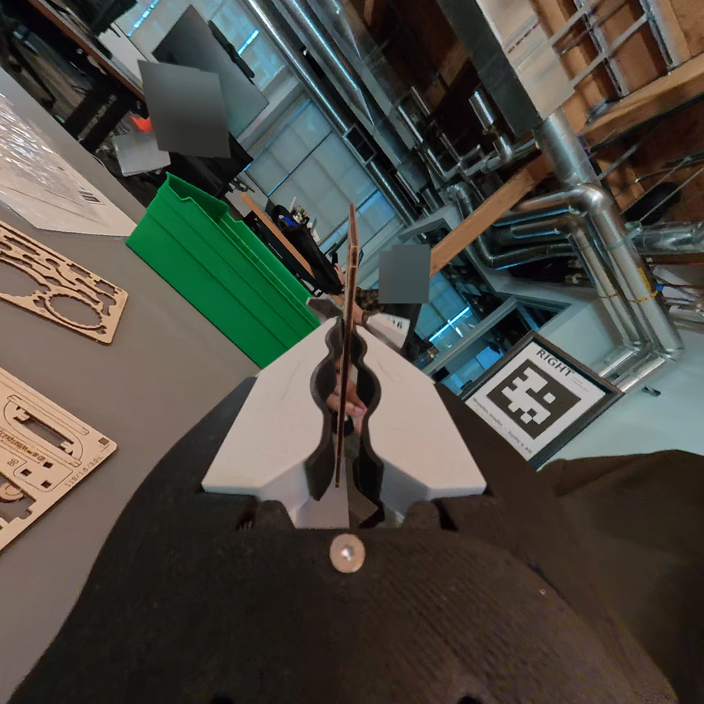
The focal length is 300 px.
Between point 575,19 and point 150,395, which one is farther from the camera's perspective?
point 575,19

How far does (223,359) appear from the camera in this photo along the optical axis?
14.07 inches

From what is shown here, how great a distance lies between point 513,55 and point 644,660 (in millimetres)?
2878

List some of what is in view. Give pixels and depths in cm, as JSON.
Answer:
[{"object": "green bin", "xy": [213, 259], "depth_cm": 36.9}, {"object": "thin wooden parts sheet", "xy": [352, 266], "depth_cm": 11.9}, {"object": "table", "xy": [169, 337], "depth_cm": 30.4}, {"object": "framed marker sign", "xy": [533, 400], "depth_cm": 75.2}]

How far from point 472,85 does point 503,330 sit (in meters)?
3.112

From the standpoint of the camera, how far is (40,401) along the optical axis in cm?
16.3

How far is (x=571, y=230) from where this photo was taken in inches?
91.54

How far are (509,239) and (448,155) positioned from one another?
61.15 inches

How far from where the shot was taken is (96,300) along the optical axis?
0.255 m

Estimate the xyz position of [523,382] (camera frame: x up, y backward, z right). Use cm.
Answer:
(-7.9, -77.5, 44.9)

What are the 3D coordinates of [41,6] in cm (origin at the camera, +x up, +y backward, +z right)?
(148.7, -127.1, -133.4)

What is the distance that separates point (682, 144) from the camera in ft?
7.237

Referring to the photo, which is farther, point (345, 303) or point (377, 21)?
point (377, 21)

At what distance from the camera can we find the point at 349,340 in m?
0.128

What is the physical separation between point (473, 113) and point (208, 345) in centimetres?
445.1

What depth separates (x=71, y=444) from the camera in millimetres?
162

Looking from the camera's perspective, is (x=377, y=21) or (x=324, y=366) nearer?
(x=324, y=366)

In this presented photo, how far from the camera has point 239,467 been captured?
68mm
